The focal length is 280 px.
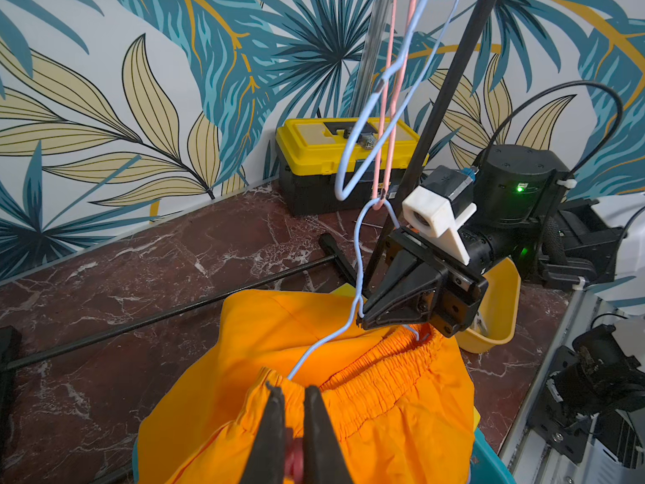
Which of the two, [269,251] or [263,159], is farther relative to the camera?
[263,159]

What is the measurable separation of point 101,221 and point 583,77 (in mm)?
998

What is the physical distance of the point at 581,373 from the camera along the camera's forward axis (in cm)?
48.9

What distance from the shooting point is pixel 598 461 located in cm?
47.8

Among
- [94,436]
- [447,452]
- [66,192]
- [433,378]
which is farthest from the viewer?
[66,192]

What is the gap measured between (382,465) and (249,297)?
0.214 metres

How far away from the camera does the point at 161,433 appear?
25.4cm

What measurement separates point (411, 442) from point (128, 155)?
2.052 feet

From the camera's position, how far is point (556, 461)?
0.465 m

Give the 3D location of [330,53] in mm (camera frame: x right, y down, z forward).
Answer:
(18, -481, 768)

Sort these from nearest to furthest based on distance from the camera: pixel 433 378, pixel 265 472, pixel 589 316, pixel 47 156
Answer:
pixel 265 472, pixel 433 378, pixel 47 156, pixel 589 316

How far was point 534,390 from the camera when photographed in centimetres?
53.9

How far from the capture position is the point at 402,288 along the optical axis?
0.277m

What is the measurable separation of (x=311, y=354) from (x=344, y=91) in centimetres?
80.9

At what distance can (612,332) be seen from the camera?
1.486 ft

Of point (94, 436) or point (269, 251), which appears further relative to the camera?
point (269, 251)

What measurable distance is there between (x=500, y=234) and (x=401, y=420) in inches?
8.00

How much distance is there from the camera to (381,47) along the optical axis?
0.832 m

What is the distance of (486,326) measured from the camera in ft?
1.975

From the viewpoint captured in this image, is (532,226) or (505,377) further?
(505,377)

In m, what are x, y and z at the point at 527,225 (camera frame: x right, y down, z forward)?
(0.200, -0.016, 0.302)

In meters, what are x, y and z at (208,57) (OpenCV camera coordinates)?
(-0.230, -0.345, 0.539)

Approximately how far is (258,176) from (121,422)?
0.617m
